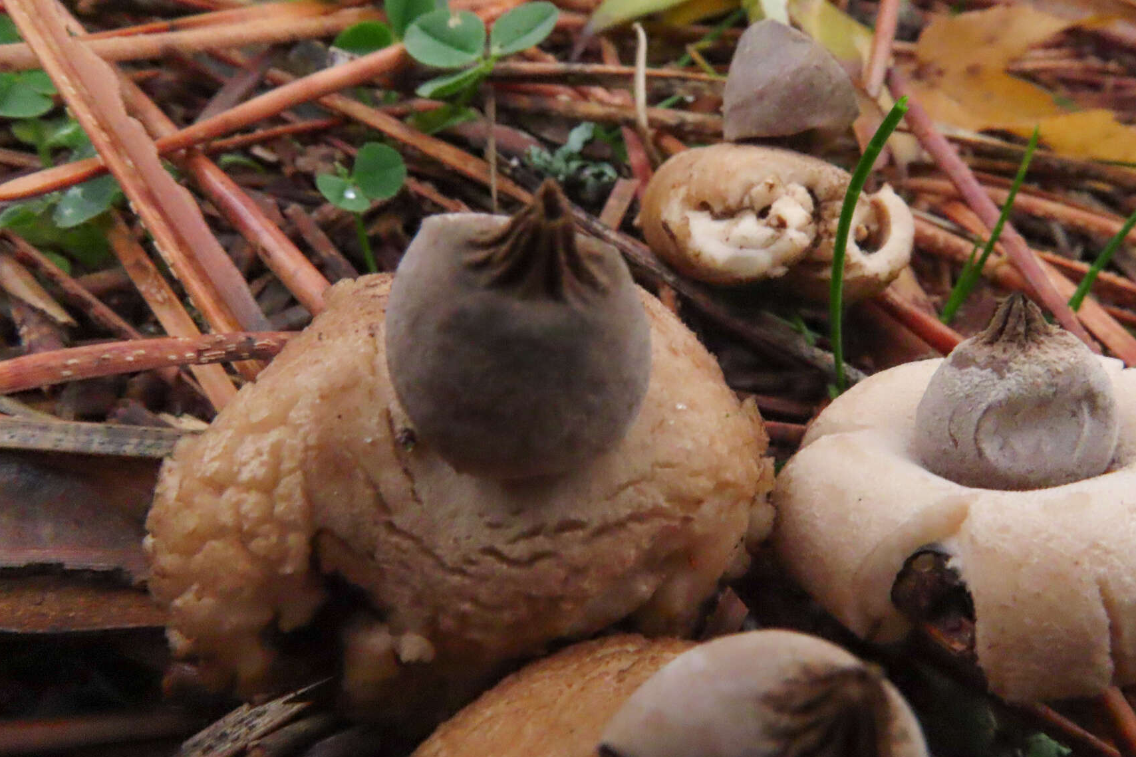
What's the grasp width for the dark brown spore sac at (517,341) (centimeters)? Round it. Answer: About 2 centimetres.
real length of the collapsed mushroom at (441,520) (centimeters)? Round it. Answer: 5 centimetres.
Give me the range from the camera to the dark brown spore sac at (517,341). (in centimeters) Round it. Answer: 8 centimetres or so.
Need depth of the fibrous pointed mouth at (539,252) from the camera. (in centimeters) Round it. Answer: 8 centimetres from the camera.
